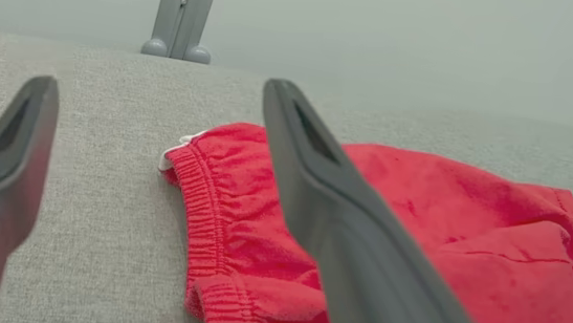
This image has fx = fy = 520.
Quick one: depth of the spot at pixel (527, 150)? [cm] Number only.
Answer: 54
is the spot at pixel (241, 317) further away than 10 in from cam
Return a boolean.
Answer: false
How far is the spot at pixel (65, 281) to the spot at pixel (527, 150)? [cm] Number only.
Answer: 45
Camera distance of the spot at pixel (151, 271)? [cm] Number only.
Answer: 25
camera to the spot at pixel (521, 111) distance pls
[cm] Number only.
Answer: 109
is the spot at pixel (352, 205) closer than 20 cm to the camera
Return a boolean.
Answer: true
